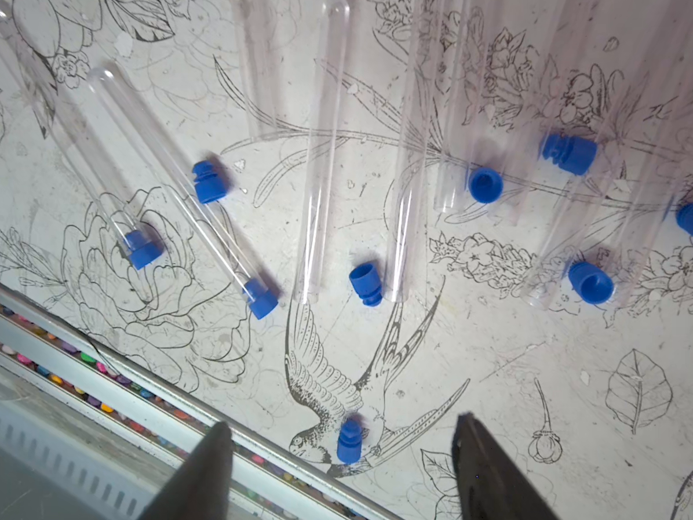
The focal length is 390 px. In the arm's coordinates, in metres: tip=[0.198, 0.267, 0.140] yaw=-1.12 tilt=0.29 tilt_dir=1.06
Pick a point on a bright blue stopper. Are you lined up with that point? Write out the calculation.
Bright blue stopper: pixel (364, 276)
Going straight down, the gripper lands at: (387, 264)
Gap right in the image ≈ -0.012 m
Gap up in the image ≈ -0.003 m
Image right, in the arm's axes = (cos(yaw), sin(yaw)) = (cos(-1.12), sin(-1.12)) = (0.436, -0.900)
Image up, in the arm's axes = (-sin(yaw), cos(yaw)) = (0.900, 0.436)
Move = gap right * image right + gap up * image up = -0.012 * (0.436, -0.900) + (-0.003) * (0.900, 0.436) = (-0.008, 0.009) m
Target = tip + move = (0.198, 0.267) + (-0.008, 0.009) = (0.190, 0.276) m
Length of the move = sqrt((-0.008)^2 + 0.009^2) = 0.012 m
Lined up (within 0.02 m)? 0.012 < 0.02, so yes
